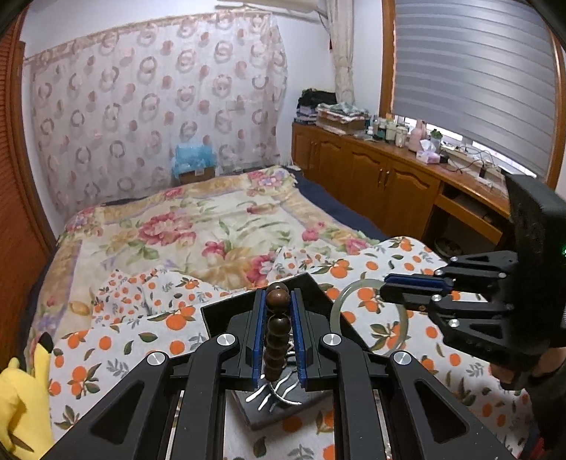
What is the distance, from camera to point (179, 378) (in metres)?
0.058

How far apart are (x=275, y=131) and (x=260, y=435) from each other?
7.245 feet

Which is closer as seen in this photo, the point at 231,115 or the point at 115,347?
the point at 115,347

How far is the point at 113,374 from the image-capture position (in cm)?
17.3

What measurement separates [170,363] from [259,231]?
860 millimetres

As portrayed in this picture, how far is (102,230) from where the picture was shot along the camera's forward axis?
34.40 inches

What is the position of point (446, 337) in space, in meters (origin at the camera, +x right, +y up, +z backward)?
(0.108, -0.069, -0.109)

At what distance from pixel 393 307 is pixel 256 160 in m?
1.978

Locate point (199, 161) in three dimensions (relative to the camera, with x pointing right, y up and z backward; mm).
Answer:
(-695, 580, -1771)

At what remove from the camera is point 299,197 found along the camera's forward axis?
1.201 m

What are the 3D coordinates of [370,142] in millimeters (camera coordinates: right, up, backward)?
(629, 629, -1474)

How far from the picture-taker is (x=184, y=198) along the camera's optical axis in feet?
3.772

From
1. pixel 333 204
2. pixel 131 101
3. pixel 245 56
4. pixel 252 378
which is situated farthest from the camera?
pixel 245 56

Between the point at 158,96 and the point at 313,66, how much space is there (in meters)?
1.462

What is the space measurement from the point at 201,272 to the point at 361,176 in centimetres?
130.5

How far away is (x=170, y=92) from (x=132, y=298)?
164.7 centimetres

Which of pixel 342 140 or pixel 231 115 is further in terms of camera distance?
pixel 231 115

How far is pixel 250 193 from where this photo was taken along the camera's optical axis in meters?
1.227

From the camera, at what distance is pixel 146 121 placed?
1450 millimetres

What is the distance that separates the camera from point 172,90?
144.0cm

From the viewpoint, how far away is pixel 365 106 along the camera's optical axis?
69.06 inches

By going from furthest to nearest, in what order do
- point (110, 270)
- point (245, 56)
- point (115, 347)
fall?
point (245, 56)
point (110, 270)
point (115, 347)

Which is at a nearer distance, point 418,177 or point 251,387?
point 251,387
